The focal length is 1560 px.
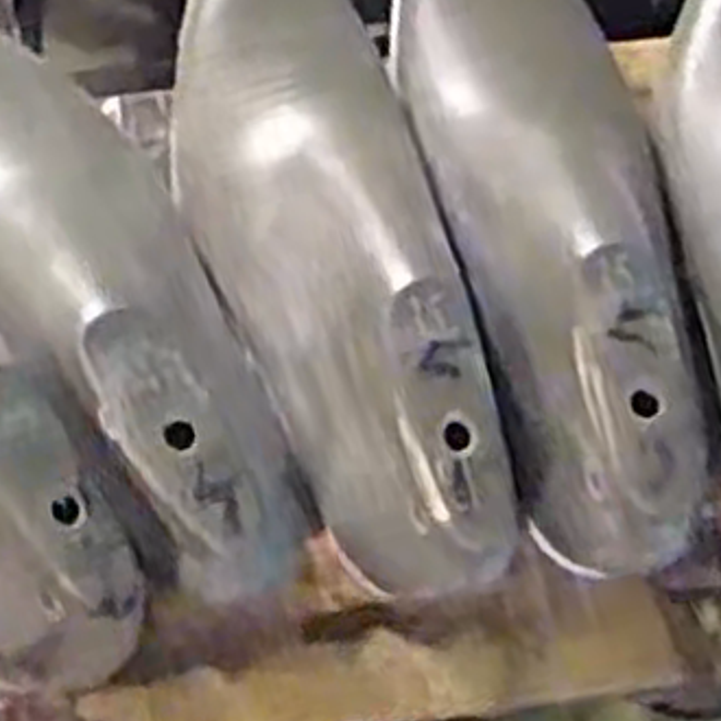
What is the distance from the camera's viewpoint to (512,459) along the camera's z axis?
1.627 feet

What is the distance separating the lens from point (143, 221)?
1.686 feet

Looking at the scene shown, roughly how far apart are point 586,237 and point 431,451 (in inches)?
3.06

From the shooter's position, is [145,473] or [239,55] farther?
[239,55]

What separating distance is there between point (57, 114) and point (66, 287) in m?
0.11

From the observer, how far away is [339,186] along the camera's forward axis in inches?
18.98

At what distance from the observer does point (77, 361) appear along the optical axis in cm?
44.2

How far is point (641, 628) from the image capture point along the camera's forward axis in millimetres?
501

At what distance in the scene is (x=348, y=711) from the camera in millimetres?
490

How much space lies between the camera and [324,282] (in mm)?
480

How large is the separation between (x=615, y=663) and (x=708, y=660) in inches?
1.18

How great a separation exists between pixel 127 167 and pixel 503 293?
143 millimetres

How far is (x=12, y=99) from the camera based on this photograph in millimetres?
535

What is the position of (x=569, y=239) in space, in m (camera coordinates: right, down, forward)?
(0.060, -0.035, 0.458)

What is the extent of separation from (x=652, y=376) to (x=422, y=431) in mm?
67

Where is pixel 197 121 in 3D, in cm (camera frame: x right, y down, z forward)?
(-5.6, -8.2, 53.3)

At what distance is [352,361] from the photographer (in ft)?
1.53

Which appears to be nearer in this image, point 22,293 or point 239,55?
point 22,293

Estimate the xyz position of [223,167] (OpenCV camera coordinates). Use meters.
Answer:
(-0.046, -0.065, 0.523)

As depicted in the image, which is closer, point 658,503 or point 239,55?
point 658,503

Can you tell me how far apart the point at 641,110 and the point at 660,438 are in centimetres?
16.3
